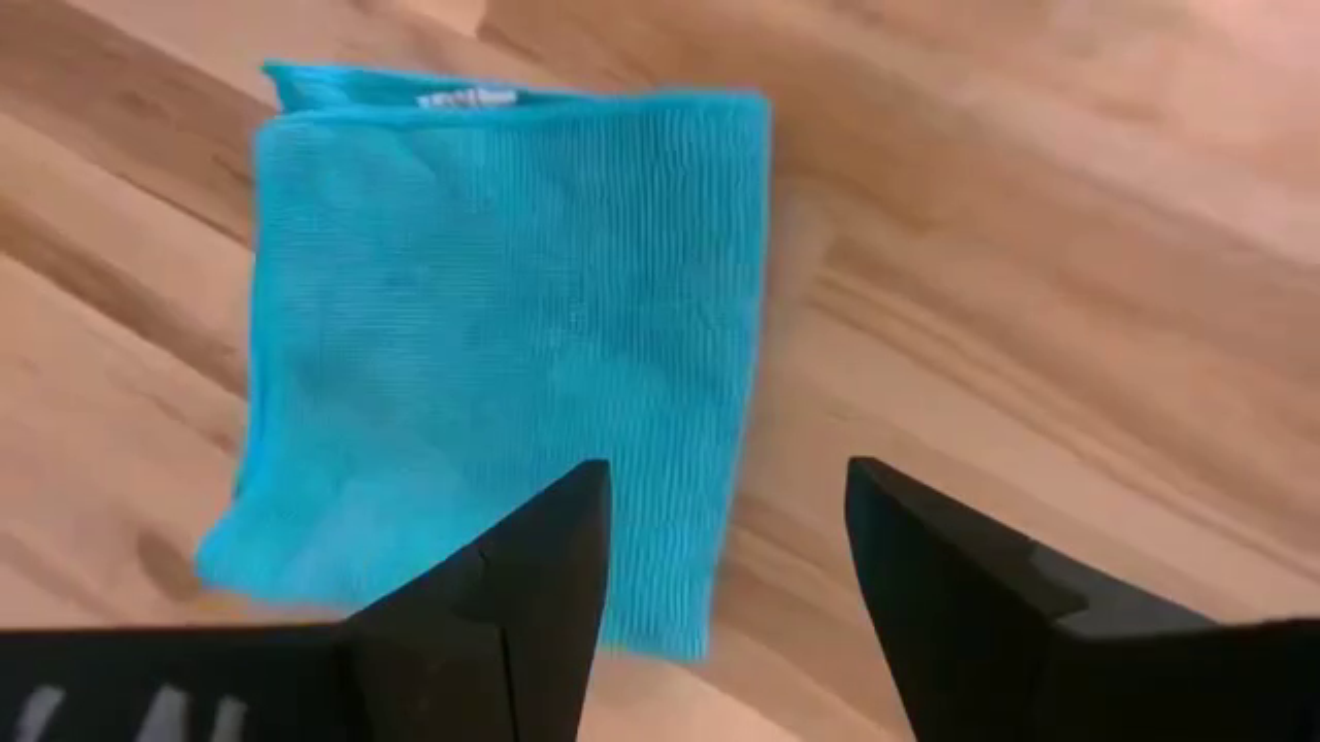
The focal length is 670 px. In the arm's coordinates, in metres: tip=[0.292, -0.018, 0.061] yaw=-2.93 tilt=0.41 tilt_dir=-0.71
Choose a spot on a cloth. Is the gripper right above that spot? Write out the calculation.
Cloth: at (498, 351)
Going straight down, the gripper lands at: (781, 432)
Offset right in the image ≈ -0.080 m
Offset up in the image ≈ 0.021 m
Image right, in the arm's axes = (cos(yaw), sin(yaw)) = (cos(-2.93), sin(-2.93)) = (-0.978, -0.210)
Image up, in the arm's axes = (-sin(yaw), cos(yaw)) = (0.210, -0.978)
Move = offset right × image right + offset up × image up = -0.080 × (-0.978, -0.210) + 0.021 × (0.210, -0.978) = (0.083, -0.004) m
Target = tip + move = (0.292, -0.018) + (0.083, -0.004) = (0.375, -0.022) m
Distance to move = √(0.083² + (-0.004)²) = 0.083 m
Lined up (within 0.02 m)? 0.083 ≥ 0.02, so no
